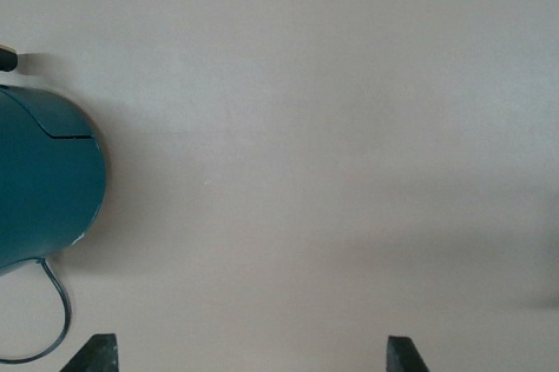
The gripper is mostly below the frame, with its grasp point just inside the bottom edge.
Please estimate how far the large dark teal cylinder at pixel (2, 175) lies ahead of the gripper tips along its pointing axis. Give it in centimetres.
About 25.1cm.

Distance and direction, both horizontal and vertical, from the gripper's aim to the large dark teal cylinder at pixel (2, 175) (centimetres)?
Left: 24.1cm, up: 5.6cm.

